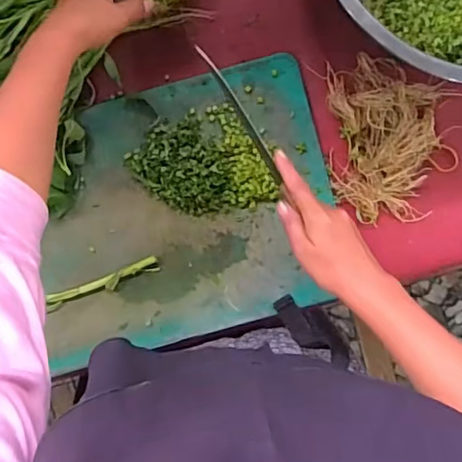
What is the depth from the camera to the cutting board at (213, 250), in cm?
62.8
